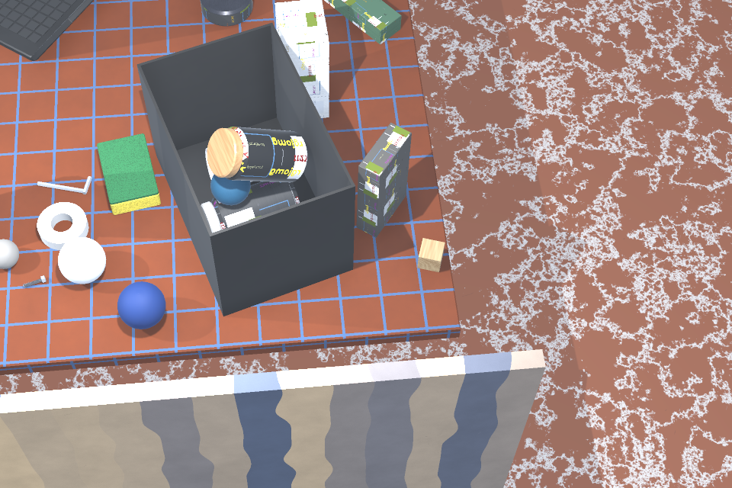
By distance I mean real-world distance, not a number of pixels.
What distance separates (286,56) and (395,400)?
62.1 cm

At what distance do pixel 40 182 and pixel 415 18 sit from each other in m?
1.297

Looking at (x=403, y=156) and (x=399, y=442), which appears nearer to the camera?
(x=399, y=442)

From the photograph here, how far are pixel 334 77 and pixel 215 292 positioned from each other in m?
0.440

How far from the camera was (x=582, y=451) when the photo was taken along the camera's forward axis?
7.711ft

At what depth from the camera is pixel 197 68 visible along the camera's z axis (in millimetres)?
1739

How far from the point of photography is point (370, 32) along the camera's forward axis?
199.5 cm

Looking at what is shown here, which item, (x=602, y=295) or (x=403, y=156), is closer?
(x=403, y=156)

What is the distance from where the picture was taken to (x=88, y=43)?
198.6 cm

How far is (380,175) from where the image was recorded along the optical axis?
1672 millimetres

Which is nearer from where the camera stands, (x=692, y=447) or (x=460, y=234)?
(x=692, y=447)

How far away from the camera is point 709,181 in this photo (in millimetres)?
2678

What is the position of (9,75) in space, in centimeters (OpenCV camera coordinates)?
(-56.7, -26.8, 194.8)

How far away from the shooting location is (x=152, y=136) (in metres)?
1.821

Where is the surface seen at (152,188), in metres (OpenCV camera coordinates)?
(-0.314, -0.081, 1.803)

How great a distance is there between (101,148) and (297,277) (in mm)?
372

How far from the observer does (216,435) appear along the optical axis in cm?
129.8
